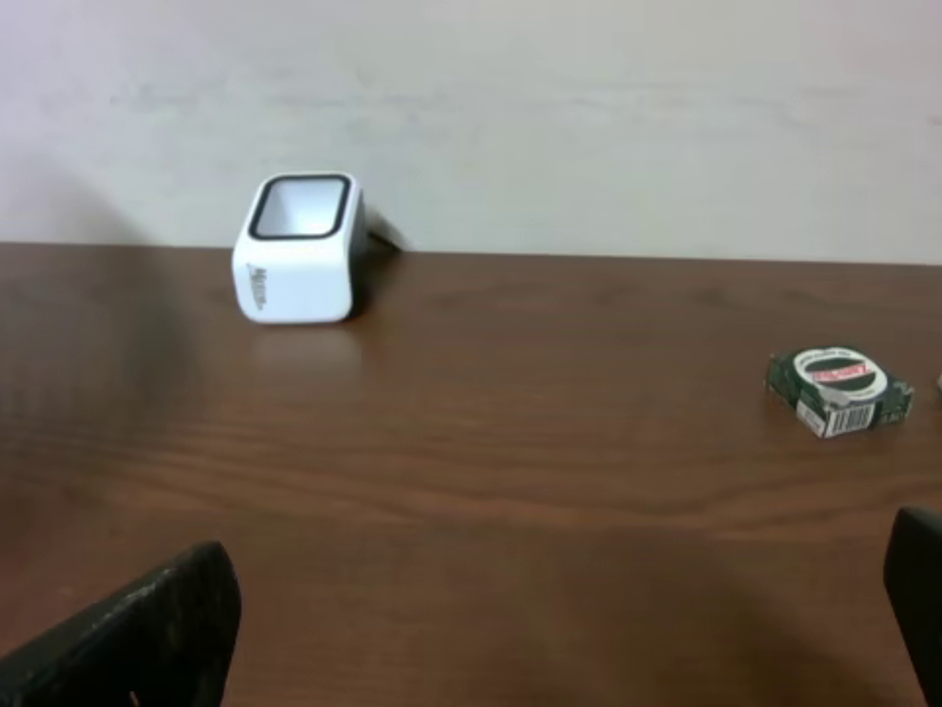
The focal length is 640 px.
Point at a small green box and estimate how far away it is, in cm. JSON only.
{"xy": [844, 395], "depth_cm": 37.6}
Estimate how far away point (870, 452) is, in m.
0.370
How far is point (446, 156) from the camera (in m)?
0.564
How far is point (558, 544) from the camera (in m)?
0.312
